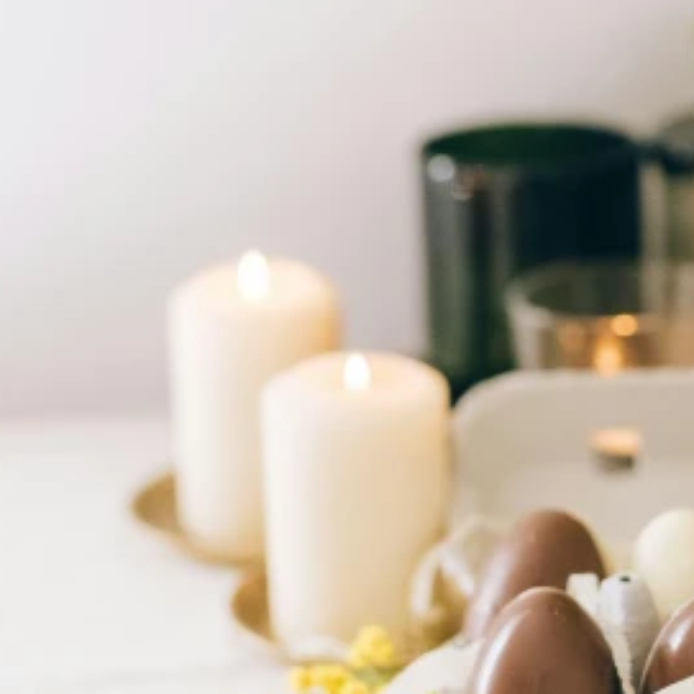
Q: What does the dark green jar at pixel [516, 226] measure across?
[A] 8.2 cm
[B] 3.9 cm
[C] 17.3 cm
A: A
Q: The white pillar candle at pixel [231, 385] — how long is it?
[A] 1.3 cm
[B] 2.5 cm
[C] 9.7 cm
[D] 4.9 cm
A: C
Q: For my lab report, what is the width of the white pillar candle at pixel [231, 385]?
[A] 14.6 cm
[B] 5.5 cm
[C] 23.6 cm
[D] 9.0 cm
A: B
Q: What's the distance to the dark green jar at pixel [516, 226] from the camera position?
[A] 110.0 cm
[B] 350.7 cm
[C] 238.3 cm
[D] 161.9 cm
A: A
